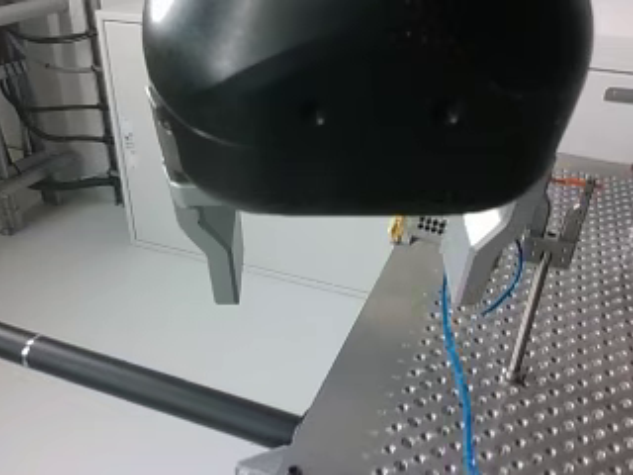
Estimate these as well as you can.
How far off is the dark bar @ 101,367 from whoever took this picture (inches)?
19.5 inches
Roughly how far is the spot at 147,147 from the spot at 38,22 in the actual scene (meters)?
0.581 meters
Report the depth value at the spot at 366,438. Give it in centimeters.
40.8 centimeters
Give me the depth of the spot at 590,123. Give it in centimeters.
128.1 centimeters
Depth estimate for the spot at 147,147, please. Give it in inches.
68.0 inches
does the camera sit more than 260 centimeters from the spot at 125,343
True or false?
false
